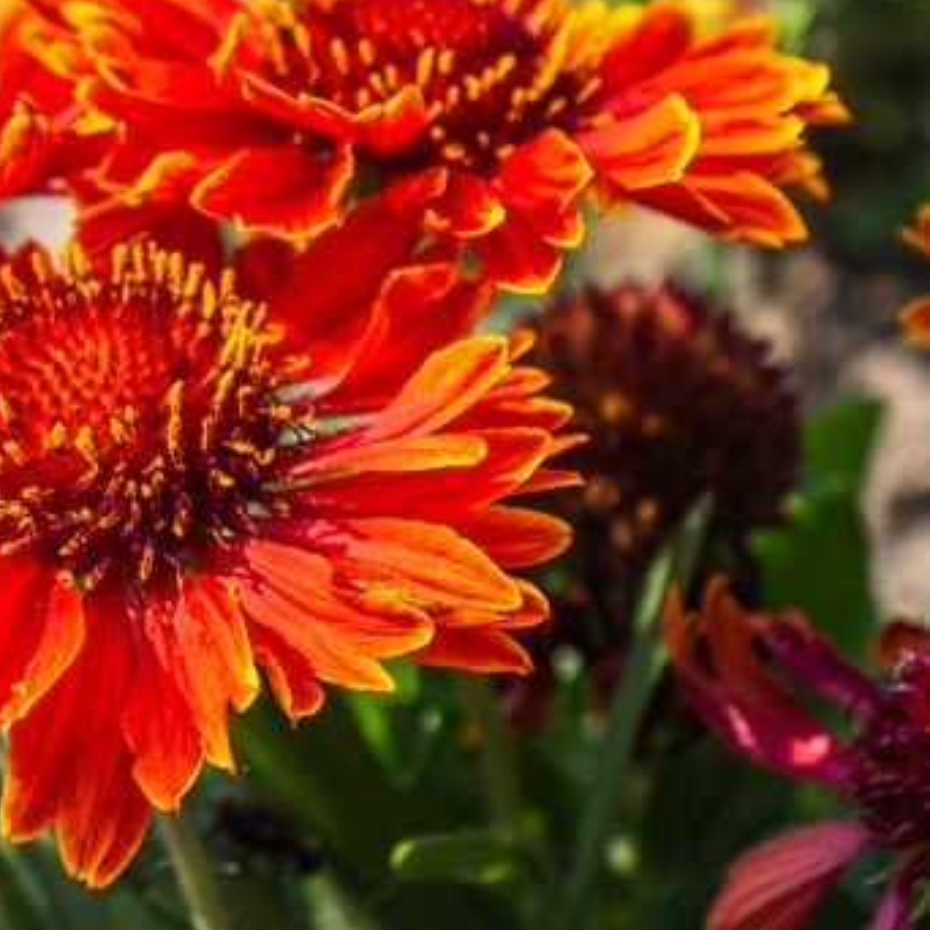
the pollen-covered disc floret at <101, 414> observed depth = 0.286 meters
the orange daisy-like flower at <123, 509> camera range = 0.284 meters
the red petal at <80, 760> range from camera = 0.268 meters
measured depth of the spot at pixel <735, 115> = 0.299 meters
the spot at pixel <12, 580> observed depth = 0.278 meters
